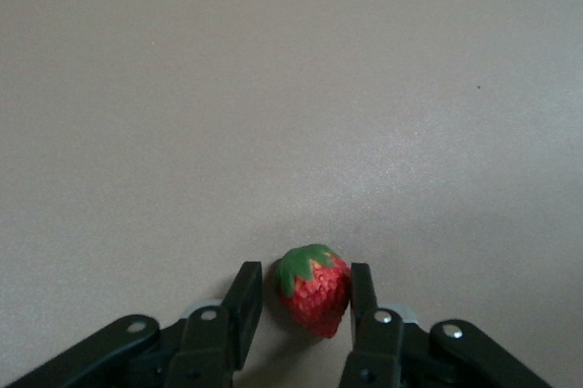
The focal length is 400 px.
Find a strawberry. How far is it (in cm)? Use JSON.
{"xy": [312, 276], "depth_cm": 14.8}
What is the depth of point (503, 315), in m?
0.189
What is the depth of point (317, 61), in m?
0.210
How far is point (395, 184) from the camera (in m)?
0.198
